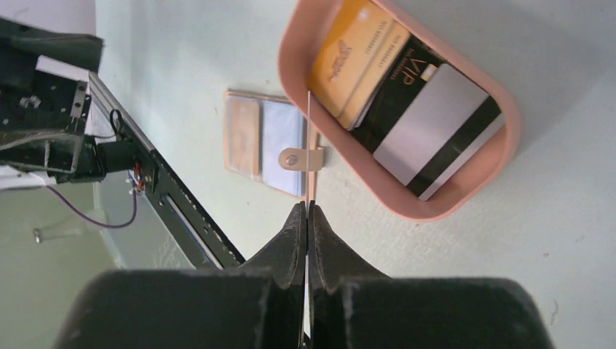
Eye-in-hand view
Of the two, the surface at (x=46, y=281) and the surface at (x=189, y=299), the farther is the surface at (x=46, y=281).
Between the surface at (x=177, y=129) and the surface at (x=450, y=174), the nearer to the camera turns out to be the surface at (x=450, y=174).
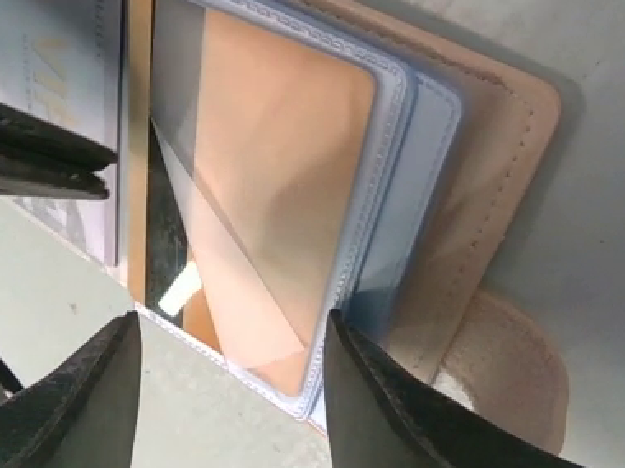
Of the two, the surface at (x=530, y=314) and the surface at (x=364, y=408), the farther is the surface at (x=530, y=314).
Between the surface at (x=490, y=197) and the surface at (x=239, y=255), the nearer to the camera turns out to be the surface at (x=490, y=197).
